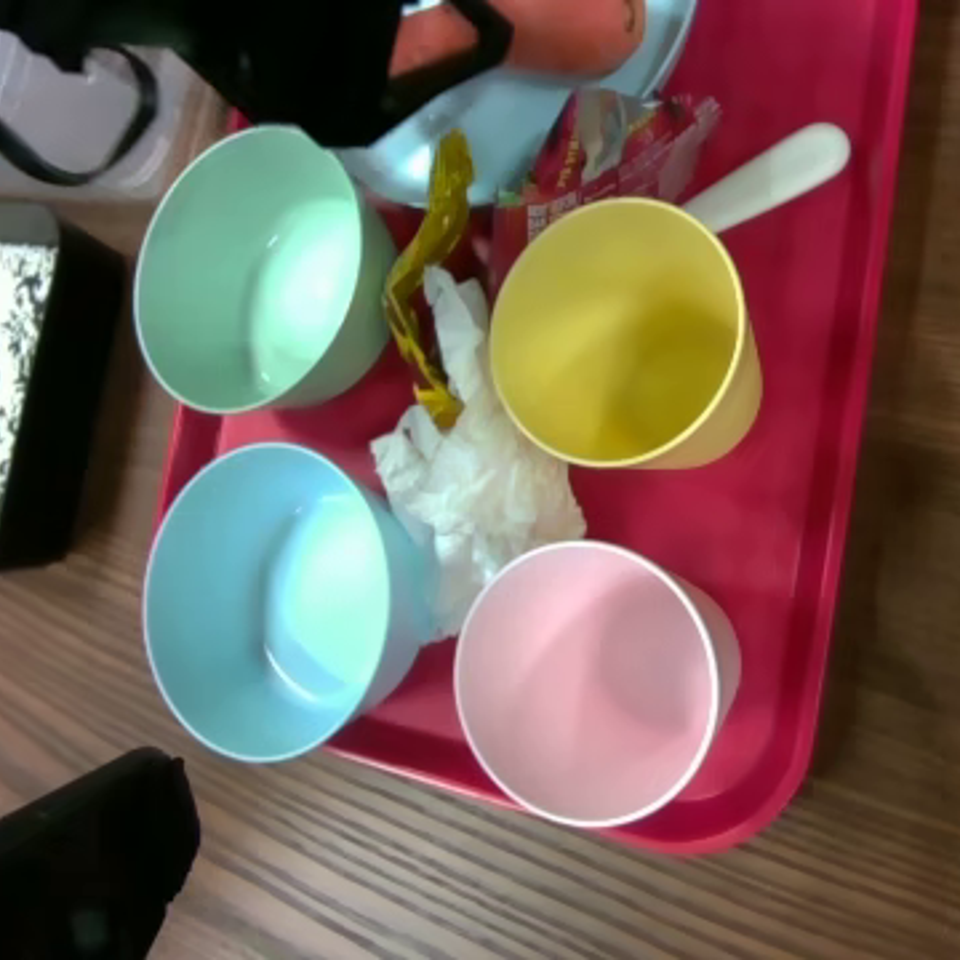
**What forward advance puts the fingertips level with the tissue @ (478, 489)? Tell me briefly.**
The tissue @ (478, 489) is 19.2 cm ahead.

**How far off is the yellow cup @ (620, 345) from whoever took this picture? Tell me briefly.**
I'd say 30.3 cm.

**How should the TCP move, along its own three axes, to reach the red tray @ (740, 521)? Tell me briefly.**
Shift 5.1 cm right, 7.0 cm down and 20.1 cm forward.

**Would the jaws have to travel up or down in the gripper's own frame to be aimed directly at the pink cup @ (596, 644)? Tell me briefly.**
You'd move down.

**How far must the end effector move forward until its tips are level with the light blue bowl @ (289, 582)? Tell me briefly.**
25.1 cm more.

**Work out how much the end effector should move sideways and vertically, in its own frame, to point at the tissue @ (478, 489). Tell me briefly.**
You'd move 3.9 cm left and 5.3 cm down.

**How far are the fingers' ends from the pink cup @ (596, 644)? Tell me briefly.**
About 21.1 cm.

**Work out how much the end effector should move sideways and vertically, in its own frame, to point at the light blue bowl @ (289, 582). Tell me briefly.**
Shift 13.3 cm left and 12.7 cm down.

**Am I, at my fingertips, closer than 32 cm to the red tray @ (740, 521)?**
yes

